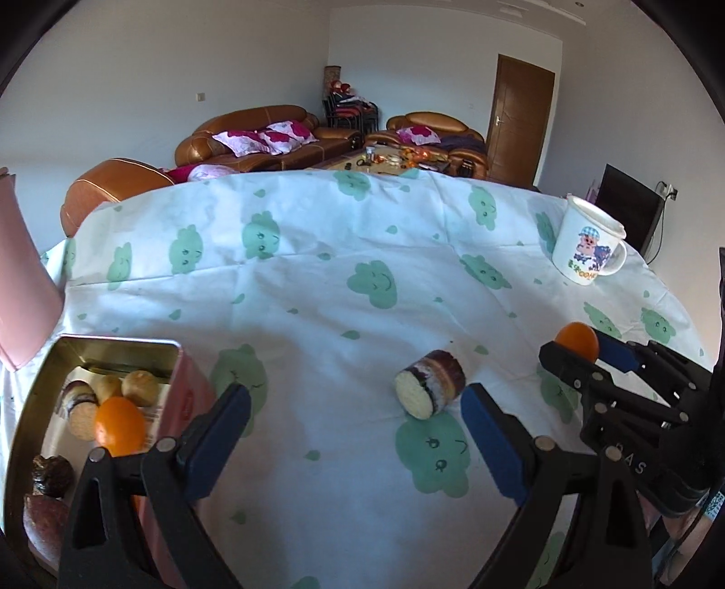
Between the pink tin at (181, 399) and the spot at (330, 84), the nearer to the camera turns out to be the pink tin at (181, 399).
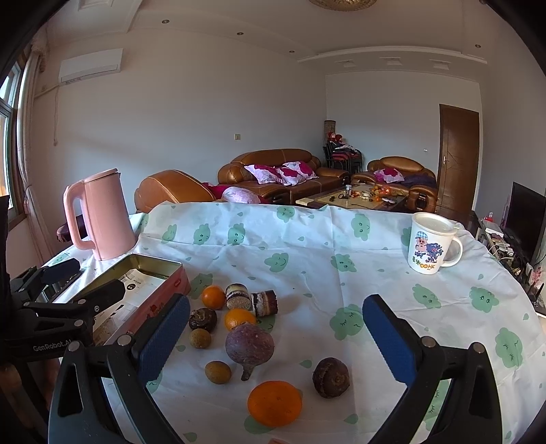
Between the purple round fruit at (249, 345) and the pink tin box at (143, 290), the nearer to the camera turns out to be the purple round fruit.
